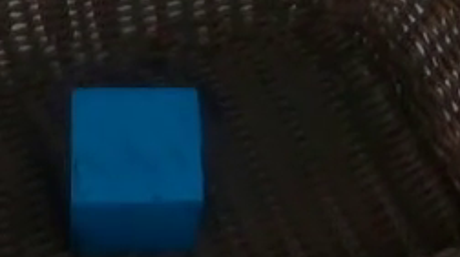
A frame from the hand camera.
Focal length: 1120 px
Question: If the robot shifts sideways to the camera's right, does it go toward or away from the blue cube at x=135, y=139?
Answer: away from

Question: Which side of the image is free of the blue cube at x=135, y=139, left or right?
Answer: right

